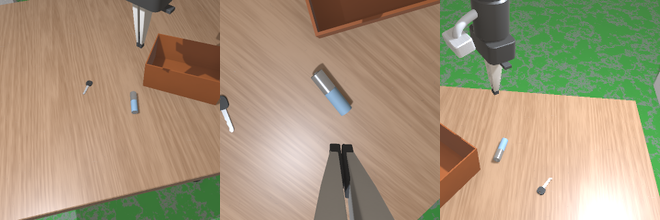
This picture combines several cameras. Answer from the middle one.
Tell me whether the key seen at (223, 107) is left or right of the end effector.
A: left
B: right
A
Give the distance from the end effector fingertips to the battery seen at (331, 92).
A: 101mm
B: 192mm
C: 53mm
B
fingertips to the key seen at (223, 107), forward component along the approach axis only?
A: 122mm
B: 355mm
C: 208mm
C
